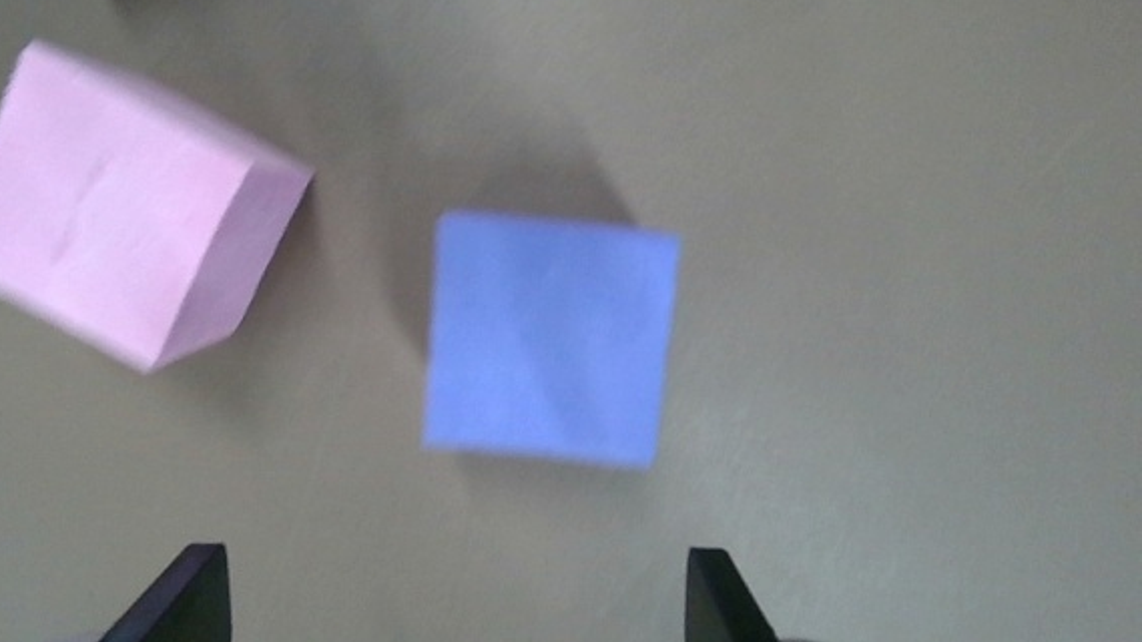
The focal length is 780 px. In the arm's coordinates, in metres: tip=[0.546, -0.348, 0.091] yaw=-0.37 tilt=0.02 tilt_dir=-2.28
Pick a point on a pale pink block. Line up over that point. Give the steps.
Pale pink block: pixel (123, 213)
Where the gripper would land: (477, 451)
Gap right in the image ~ -0.084 m
Gap up in the image ~ 0.081 m
Image right, in the arm's axes = (cos(yaw), sin(yaw)) = (cos(-0.37), sin(-0.37)) = (0.932, -0.362)
Image up, in the arm's axes = (-sin(yaw), cos(yaw)) = (0.362, 0.932)
Move = gap right * image right + gap up * image up = -0.084 * (0.932, -0.362) + 0.081 * (0.362, 0.932) = (-0.049, 0.106) m
New position = tip + move = (0.546, -0.348) + (-0.049, 0.106) = (0.497, -0.242) m
Length of the move = sqrt((-0.049)**2 + 0.106**2) = 0.117 m
Lined up already (within 0.02 m)? 0.117 >= 0.02, so no
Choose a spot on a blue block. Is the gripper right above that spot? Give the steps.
Blue block: pixel (550, 307)
Where the gripper would land: (477, 451)
Gap right in the image ~ 0.021 m
Gap up in the image ~ 0.055 m
Image right, in the arm's axes = (cos(yaw), sin(yaw)) = (cos(-0.37), sin(-0.37)) = (0.932, -0.362)
Image up, in the arm's axes = (-sin(yaw), cos(yaw)) = (0.362, 0.932)
Move = gap right * image right + gap up * image up = 0.021 * (0.932, -0.362) + 0.055 * (0.362, 0.932) = (0.039, 0.044) m
New position = tip + move = (0.546, -0.348) + (0.039, 0.044) = (0.585, -0.304) m
Length of the move = sqrt(0.039**2 + 0.044**2) = 0.059 m
Lined up (within 0.02 m)? 0.059 >= 0.02, so no
